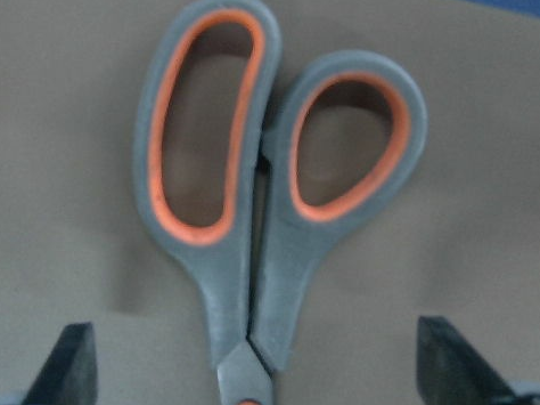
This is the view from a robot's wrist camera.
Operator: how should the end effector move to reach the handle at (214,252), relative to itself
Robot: 0.5 inches to the left; 1.1 inches up; 0.2 inches back
